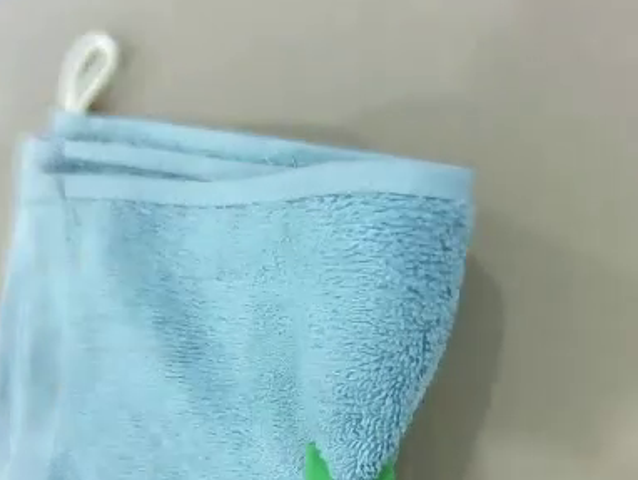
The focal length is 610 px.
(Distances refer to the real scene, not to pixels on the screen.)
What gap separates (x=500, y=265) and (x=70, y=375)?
14.7cm

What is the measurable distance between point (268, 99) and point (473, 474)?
0.14 metres

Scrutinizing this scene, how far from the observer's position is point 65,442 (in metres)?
0.19

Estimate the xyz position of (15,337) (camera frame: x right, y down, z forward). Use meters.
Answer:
(-0.114, 0.033, 0.205)

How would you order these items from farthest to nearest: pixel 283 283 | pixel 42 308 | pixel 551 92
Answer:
pixel 42 308 → pixel 551 92 → pixel 283 283

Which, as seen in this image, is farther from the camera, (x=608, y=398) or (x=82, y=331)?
(x=82, y=331)

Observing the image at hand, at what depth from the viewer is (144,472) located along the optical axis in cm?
18.2

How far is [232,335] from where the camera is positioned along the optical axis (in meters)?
0.18

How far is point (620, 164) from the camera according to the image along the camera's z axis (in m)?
0.17

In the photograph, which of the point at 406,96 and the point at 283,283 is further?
the point at 406,96

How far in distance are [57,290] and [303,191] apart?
0.334 ft

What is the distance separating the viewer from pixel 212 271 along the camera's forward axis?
0.18 metres

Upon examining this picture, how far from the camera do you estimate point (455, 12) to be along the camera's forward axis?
185mm

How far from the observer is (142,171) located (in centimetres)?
20.0

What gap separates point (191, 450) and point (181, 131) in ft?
0.34

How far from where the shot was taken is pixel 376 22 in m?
0.19

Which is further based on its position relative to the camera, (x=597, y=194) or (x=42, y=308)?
(x=42, y=308)

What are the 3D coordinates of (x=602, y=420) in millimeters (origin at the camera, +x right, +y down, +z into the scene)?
(90, 55, 170)

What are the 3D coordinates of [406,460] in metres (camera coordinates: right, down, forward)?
(0.029, 0.072, 0.187)

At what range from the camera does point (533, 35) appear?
0.583 ft

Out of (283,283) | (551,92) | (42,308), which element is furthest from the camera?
(42,308)

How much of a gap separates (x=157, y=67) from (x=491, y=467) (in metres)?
0.18

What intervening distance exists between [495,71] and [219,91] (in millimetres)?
93
